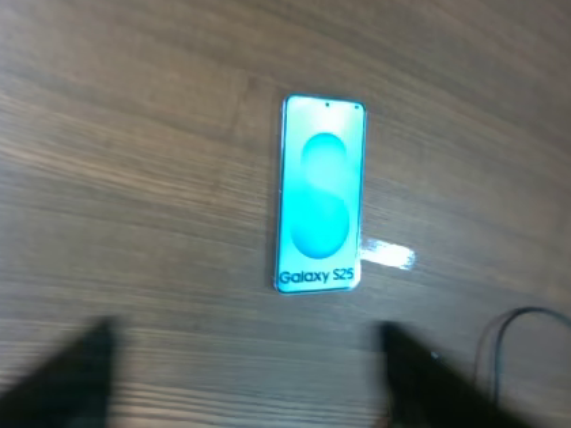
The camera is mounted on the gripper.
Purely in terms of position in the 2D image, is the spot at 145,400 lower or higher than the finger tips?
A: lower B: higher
A
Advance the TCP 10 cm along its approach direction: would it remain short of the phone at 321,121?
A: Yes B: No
A
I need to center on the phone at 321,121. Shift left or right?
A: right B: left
A
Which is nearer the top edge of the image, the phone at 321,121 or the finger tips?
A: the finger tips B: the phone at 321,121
B
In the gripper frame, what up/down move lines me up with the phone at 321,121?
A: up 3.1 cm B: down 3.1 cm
B
